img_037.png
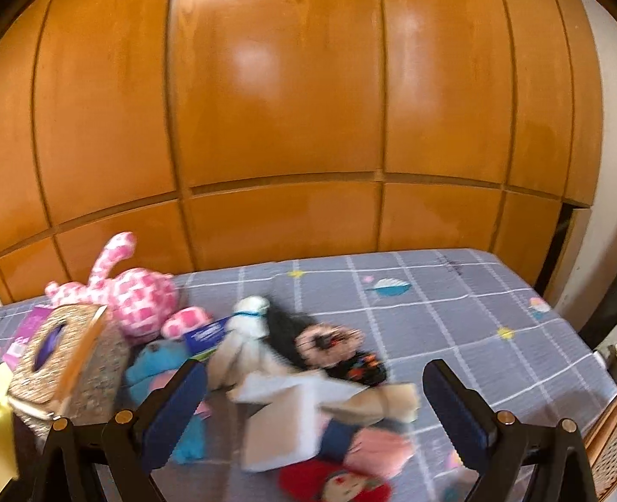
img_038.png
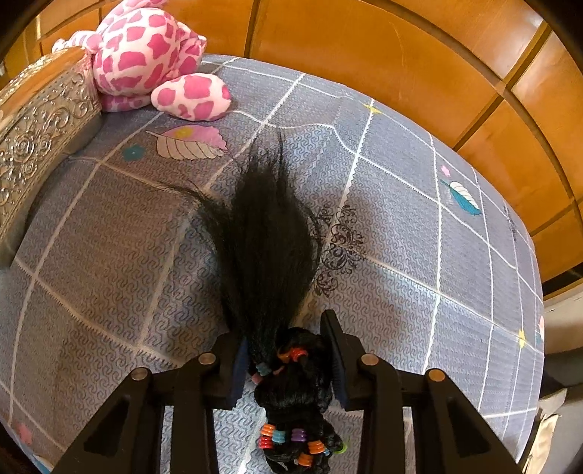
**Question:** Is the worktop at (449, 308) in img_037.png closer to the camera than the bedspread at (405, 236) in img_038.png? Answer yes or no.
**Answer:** no

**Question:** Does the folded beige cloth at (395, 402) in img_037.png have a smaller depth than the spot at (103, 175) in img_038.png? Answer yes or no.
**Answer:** no

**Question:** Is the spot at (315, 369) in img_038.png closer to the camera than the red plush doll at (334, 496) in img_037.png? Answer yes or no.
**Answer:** yes

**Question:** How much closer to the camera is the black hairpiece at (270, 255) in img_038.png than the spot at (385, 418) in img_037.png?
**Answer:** 110 millimetres

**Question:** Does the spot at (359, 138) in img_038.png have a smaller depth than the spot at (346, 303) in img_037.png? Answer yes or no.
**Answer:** yes

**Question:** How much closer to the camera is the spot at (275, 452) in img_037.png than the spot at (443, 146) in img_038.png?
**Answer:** 136 millimetres

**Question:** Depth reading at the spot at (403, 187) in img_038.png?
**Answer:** about 205 millimetres

